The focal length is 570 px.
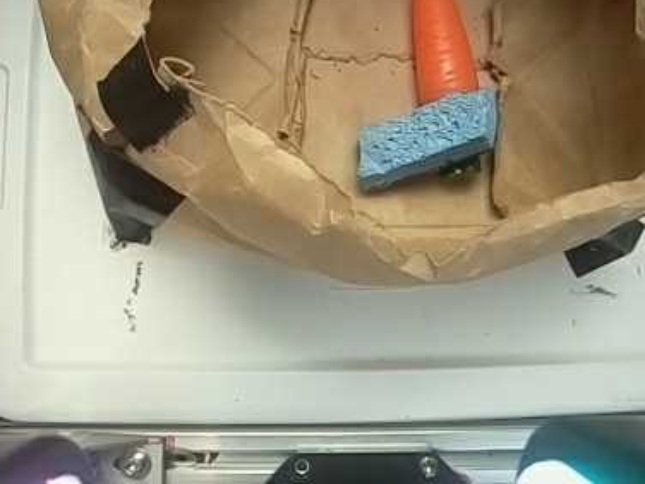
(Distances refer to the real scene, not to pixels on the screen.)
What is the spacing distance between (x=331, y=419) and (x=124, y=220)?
14.0 centimetres

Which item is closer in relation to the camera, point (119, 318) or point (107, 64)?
point (107, 64)

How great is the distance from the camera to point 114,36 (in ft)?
0.59

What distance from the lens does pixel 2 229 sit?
28.1 centimetres

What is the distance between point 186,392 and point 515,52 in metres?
0.24

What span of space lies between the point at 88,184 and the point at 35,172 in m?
0.03

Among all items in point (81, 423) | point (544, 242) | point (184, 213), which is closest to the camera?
point (544, 242)

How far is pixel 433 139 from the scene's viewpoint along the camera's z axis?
26.8 cm

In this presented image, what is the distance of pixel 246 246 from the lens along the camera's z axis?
9.00 inches

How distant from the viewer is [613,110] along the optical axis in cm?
29.6

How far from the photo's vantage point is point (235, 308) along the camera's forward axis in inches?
11.19

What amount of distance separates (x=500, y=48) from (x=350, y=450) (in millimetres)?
219

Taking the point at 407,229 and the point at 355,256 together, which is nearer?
the point at 355,256

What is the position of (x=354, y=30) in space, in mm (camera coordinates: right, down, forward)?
(17, -114, 308)

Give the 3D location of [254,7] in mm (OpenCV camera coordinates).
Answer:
(-36, -125, 302)

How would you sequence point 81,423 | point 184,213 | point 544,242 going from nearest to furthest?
point 544,242 → point 184,213 → point 81,423

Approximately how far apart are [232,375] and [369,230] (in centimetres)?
14.9

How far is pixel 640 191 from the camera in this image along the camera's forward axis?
0.17 meters

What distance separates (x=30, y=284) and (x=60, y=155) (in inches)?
2.74

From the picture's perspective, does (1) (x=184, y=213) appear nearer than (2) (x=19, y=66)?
Yes

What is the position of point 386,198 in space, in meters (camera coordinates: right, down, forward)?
(0.033, -0.022, 0.294)

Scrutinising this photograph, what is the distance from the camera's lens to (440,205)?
295 mm

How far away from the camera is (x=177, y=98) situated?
170mm
